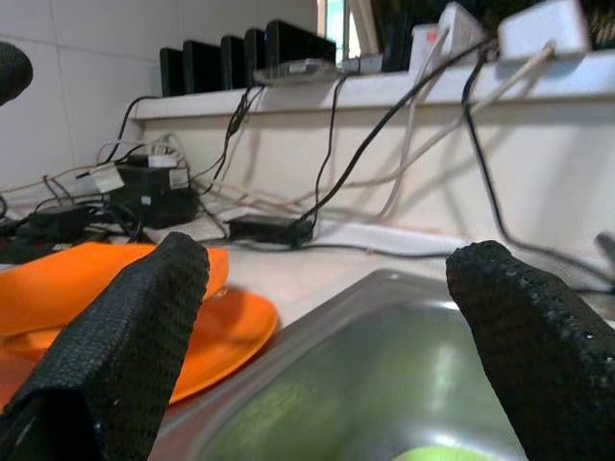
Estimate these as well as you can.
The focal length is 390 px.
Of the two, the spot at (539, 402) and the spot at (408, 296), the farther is the spot at (408, 296).
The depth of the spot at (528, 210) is 436 millimetres.
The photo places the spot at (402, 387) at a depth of 390 millimetres.
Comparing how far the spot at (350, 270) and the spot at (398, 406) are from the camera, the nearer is the spot at (398, 406).
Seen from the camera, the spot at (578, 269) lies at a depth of 404 millimetres.
